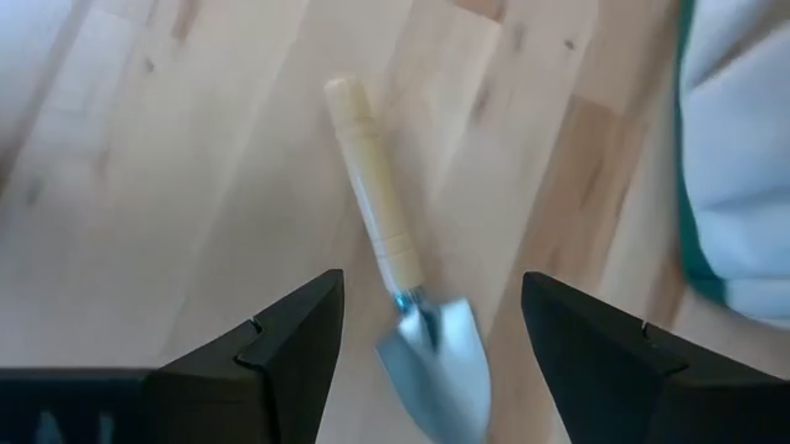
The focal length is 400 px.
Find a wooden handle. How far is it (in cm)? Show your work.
Position in the image: (354, 128)
Endpoints: (339, 79), (407, 290)
Apparent size = sqrt((407 - 339)^2 + (290 - 79)^2) = 222 px
True size: about 9.2 cm
Depth = focal length * true size / apparent size = 400 * 9.2 / 222 = 16.6 cm
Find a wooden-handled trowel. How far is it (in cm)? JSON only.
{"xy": [432, 353], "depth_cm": 17.8}
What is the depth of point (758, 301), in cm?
17.5
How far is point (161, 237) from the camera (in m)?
0.176
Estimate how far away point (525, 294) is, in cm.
10.4
